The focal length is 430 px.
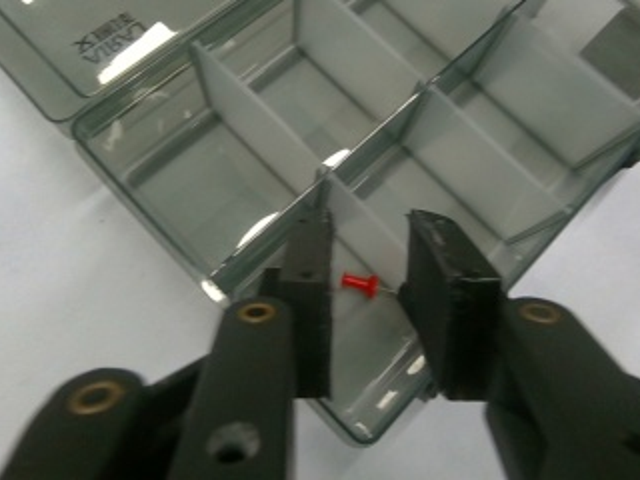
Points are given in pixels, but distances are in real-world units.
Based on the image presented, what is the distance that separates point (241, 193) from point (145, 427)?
123 millimetres

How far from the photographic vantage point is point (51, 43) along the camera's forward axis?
17.4cm

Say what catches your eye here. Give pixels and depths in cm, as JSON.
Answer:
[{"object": "grey plastic organizer box", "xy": [461, 171], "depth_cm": 16.5}]

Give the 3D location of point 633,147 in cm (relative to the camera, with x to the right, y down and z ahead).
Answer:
(11.5, -3.4, 15.7)

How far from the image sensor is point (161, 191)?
0.171 meters

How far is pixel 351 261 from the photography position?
0.558 feet

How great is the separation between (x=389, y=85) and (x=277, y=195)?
60mm

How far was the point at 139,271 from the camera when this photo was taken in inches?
6.47

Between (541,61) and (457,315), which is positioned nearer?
(457,315)

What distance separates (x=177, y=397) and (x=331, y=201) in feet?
0.314

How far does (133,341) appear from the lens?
0.158 meters

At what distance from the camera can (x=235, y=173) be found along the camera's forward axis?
0.575ft

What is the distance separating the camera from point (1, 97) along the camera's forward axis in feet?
0.580

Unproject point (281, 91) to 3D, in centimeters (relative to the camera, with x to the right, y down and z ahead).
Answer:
(-1.7, -6.4, 18.6)

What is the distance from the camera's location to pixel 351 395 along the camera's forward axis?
6.24 inches

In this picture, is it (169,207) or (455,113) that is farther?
(169,207)

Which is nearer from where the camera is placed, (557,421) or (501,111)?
(557,421)

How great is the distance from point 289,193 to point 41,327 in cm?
10.4
